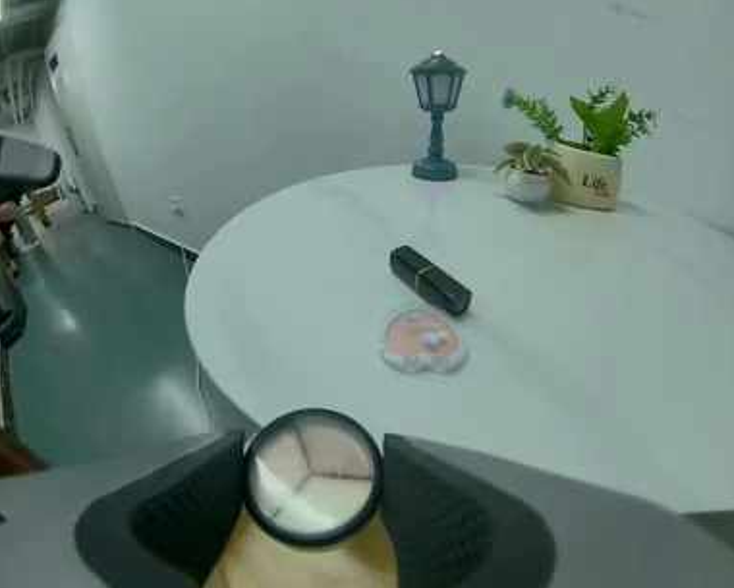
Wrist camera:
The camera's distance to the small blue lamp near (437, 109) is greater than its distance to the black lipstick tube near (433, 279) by 18.8 cm.
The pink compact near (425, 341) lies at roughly 18.5 cm from the camera.
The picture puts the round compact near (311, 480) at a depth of 8.9 cm.
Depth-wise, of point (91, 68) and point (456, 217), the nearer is point (456, 217).
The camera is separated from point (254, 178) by 98.8 cm.
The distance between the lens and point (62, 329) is 116.9 cm.
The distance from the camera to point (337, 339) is 19.3 cm.
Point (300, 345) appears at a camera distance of 18.8 cm.
